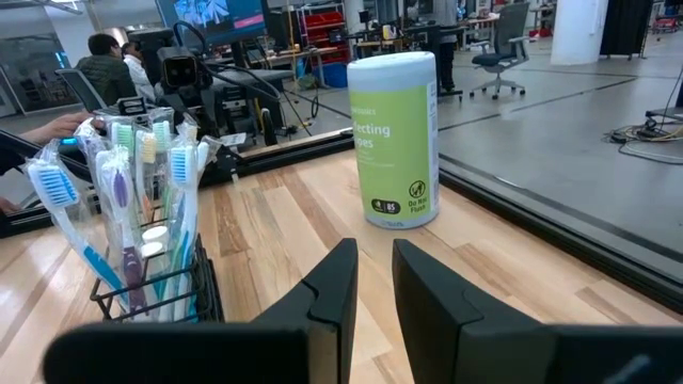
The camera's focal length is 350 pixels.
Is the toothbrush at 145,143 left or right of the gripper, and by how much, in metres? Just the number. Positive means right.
-0.192
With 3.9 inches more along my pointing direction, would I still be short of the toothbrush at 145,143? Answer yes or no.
Yes.
